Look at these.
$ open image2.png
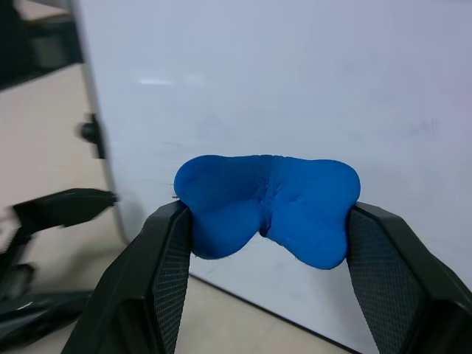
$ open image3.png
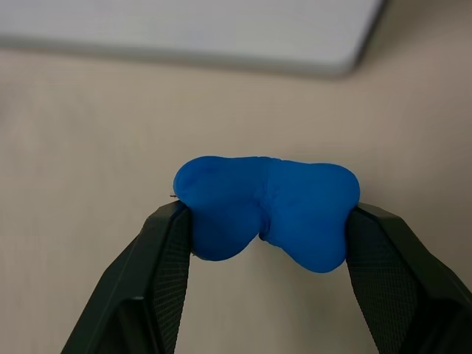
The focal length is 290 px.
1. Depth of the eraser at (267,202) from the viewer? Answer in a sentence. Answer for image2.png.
The camera is separated from the eraser at (267,202) by 0.10 m.
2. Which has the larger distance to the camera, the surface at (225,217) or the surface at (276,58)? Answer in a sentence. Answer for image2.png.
Measured from the camera, the farther of the surface at (225,217) and the surface at (276,58) is the surface at (276,58).
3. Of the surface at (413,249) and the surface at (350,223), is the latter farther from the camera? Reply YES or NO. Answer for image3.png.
YES
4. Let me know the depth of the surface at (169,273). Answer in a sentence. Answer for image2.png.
The surface at (169,273) sits 0.07 m from the camera.
